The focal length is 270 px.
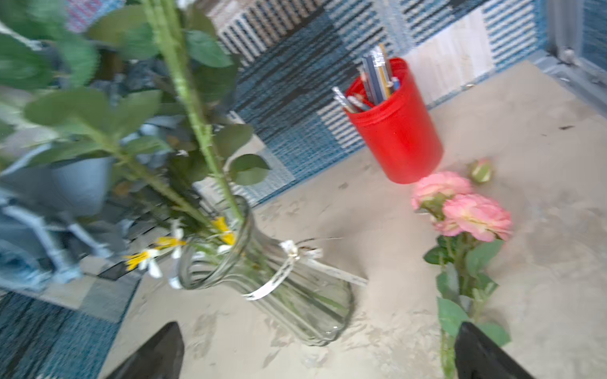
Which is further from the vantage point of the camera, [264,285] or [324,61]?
[324,61]

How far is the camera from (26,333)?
0.707m

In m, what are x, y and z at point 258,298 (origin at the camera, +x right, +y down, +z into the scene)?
(-0.047, 0.110, 0.298)

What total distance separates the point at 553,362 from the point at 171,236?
357mm

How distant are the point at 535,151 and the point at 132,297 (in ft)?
3.451

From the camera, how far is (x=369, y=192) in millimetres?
481

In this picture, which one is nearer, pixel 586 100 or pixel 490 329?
pixel 490 329

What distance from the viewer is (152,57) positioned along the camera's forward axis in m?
0.201

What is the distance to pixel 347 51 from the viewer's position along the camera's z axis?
0.473 m

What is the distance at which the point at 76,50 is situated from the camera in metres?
0.167

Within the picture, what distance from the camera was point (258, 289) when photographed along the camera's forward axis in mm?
294

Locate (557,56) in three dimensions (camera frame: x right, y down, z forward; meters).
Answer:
(0.432, -0.211, 0.416)

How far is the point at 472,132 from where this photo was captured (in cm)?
41.4

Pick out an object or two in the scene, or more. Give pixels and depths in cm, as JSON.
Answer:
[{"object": "pink flower sprig", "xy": [471, 214], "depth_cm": 28.2}]

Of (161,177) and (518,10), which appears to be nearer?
(161,177)

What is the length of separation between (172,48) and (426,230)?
13.89 inches

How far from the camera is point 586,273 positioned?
23.9 cm

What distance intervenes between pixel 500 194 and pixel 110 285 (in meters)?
1.024
